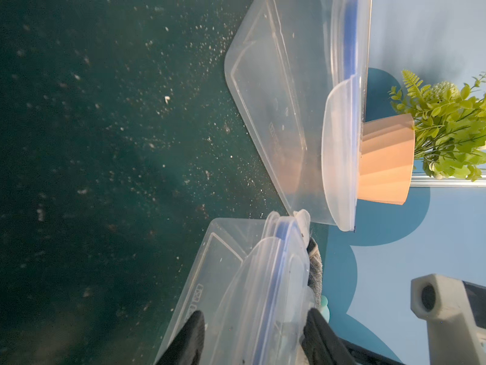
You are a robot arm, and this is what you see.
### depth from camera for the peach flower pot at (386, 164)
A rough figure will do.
Around 42 centimeters.

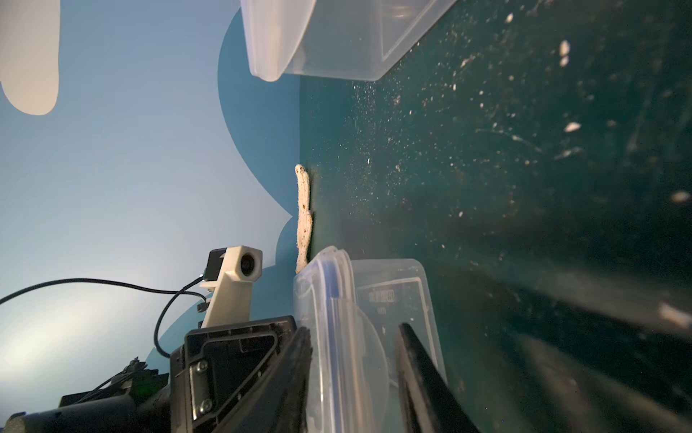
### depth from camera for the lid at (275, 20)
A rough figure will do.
Around 10 centimeters.

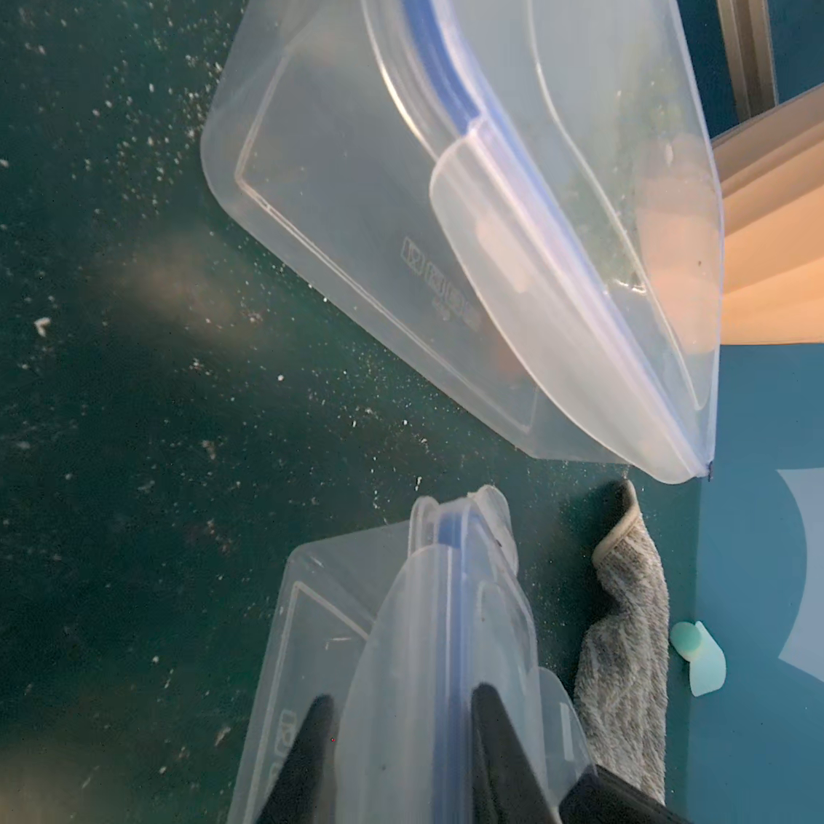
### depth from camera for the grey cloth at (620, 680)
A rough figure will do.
Around 30 centimeters.

